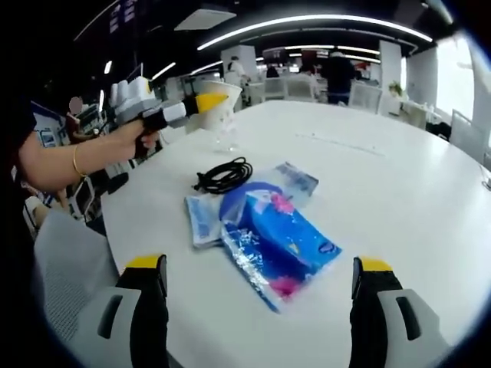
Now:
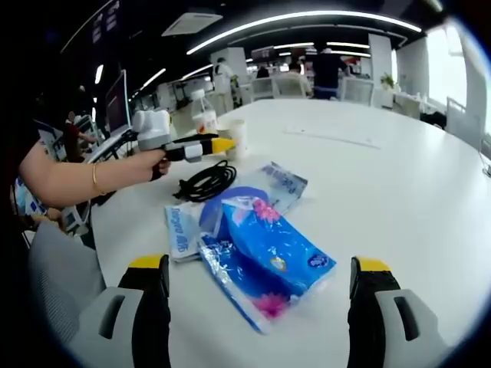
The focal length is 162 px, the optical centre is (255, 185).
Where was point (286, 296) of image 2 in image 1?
[300, 278]
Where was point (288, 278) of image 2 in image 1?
[303, 261]
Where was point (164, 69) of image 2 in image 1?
[174, 63]
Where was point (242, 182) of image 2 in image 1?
[258, 178]
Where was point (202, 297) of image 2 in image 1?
[222, 280]
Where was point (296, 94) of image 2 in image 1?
[305, 96]
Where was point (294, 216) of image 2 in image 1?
[306, 210]
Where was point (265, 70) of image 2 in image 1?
[274, 70]
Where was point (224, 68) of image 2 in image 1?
[236, 66]
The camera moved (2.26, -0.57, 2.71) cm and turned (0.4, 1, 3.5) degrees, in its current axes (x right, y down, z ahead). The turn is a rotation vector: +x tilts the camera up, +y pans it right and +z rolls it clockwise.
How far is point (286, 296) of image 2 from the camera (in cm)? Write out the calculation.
In image 1: (300, 278)
Lens distortion: too large to triangulate
Estimated depth ≈ 11.9 cm
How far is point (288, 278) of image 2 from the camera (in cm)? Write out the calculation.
In image 1: (303, 261)
Lens distortion: too large to triangulate
Estimated depth ≈ 11.7 cm
